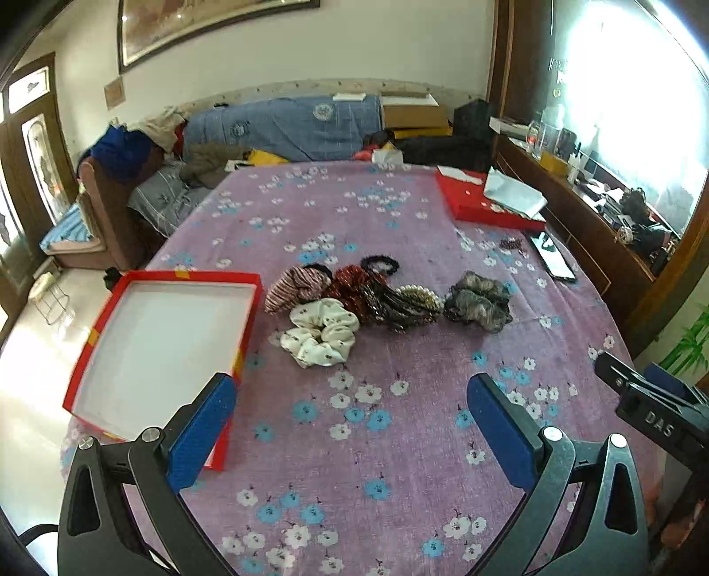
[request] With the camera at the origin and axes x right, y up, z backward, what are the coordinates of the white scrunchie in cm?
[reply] (-4.2, -5.3, -29.1)
